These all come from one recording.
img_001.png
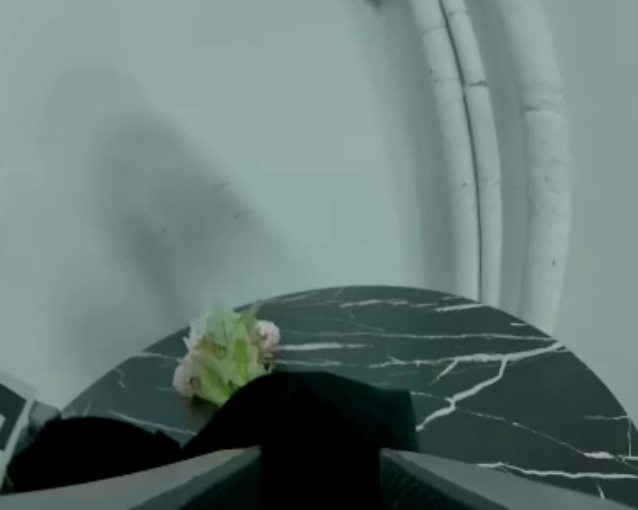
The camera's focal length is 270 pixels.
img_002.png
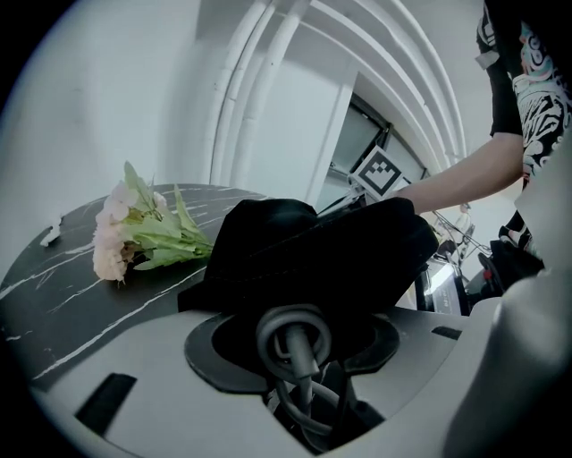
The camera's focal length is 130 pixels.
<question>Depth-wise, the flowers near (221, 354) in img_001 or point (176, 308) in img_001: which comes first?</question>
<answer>The flowers near (221, 354) in img_001</answer>
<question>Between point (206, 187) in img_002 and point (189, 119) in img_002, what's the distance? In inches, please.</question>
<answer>19.3 inches</answer>
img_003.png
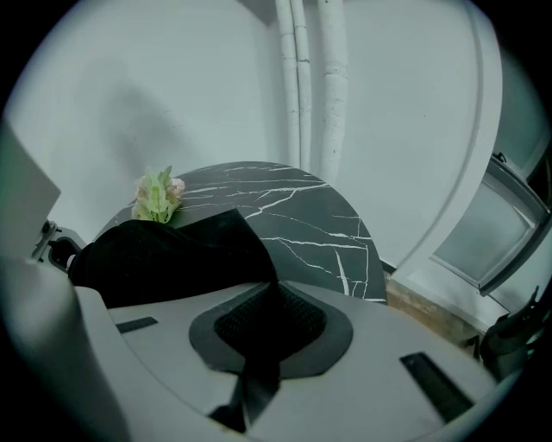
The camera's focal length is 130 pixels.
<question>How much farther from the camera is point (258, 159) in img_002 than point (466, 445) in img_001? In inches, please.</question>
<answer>24.3 inches</answer>
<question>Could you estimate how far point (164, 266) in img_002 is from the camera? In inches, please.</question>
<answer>5.2 inches</answer>
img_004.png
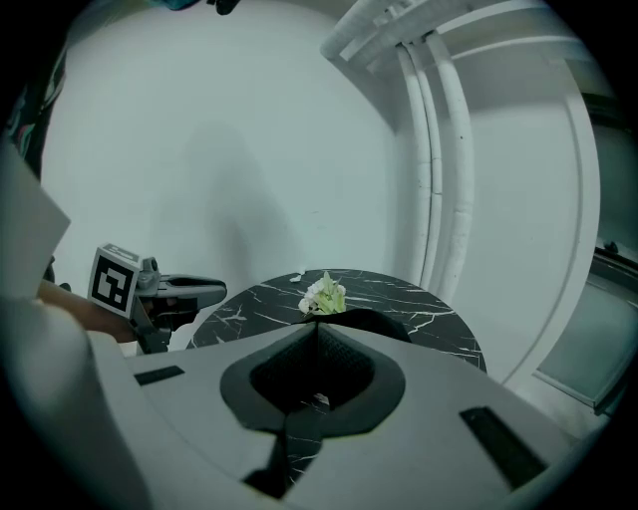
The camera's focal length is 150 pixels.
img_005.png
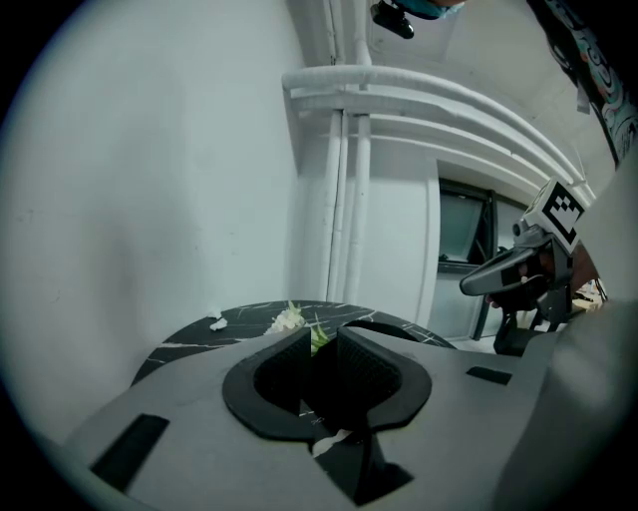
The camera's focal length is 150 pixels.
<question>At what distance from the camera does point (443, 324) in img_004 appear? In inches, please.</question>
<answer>12.9 inches</answer>
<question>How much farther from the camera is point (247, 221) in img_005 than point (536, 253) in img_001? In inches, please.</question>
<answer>6.6 inches</answer>
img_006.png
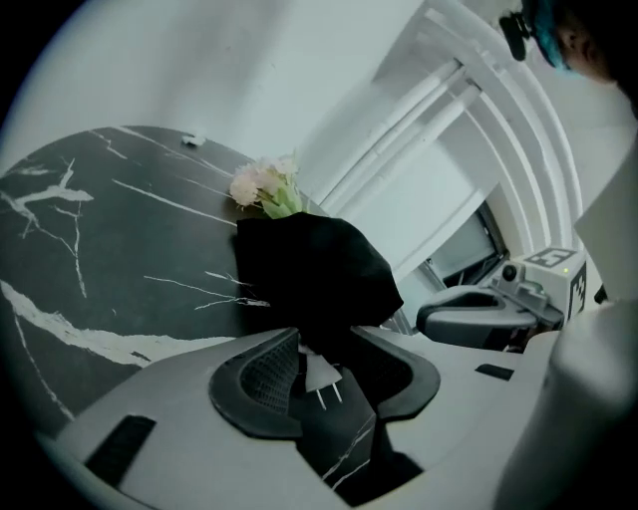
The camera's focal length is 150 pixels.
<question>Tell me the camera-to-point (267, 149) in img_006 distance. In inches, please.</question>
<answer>22.5 inches</answer>
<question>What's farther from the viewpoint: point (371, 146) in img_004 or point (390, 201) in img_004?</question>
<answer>Point (390, 201) in img_004</answer>
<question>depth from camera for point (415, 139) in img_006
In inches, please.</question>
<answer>22.7 inches</answer>
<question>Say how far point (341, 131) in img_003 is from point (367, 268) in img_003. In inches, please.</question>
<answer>18.8 inches</answer>
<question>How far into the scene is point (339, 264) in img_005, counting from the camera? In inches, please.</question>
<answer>35.8 inches</answer>
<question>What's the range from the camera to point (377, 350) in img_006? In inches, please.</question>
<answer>3.0 inches</answer>
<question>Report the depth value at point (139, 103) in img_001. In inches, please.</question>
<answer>20.5 inches</answer>
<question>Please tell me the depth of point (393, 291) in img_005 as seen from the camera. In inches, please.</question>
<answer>40.9 inches</answer>
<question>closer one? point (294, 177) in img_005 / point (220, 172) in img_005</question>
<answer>Point (220, 172) in img_005</answer>
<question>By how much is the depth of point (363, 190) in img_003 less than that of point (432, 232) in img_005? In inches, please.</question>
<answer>16.9 inches</answer>
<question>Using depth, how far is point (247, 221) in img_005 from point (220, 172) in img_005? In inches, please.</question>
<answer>9.1 inches</answer>
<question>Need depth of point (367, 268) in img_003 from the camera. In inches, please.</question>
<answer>5.0 inches</answer>
